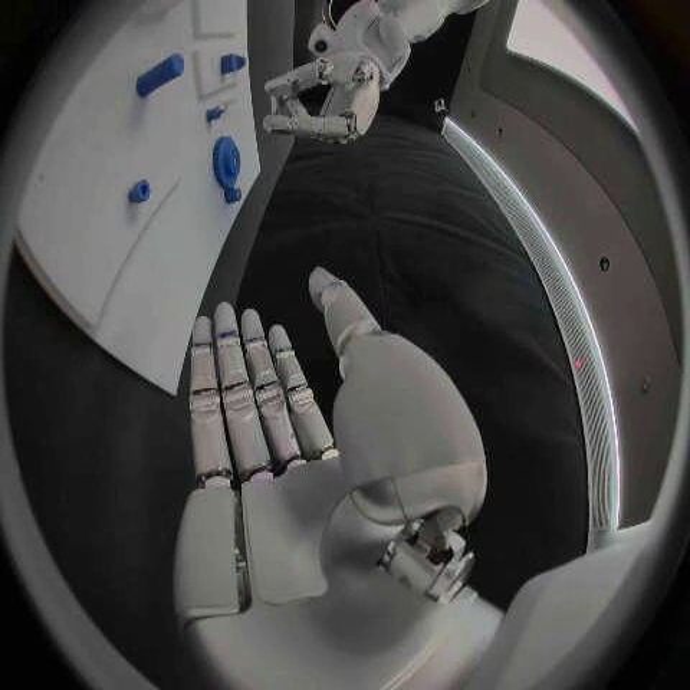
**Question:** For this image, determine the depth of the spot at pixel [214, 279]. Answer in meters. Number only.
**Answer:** 0.244

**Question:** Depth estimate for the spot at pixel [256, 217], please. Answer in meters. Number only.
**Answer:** 0.374

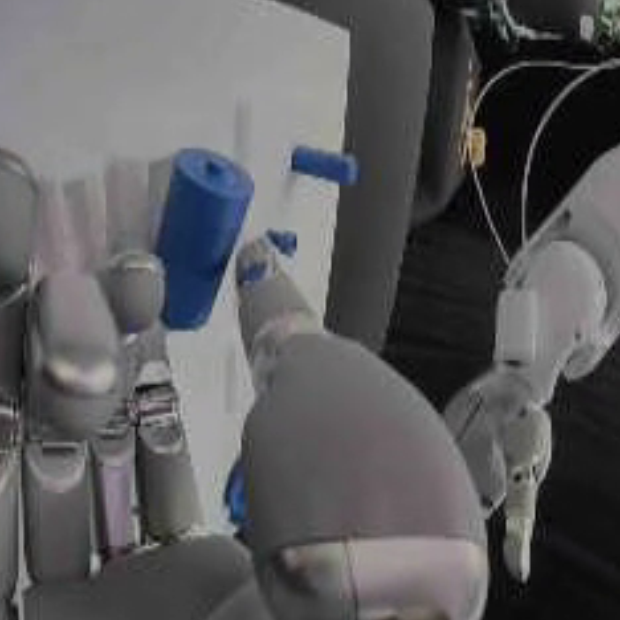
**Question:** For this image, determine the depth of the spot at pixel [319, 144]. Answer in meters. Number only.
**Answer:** 0.271

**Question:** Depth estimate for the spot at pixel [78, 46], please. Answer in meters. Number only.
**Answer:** 0.095

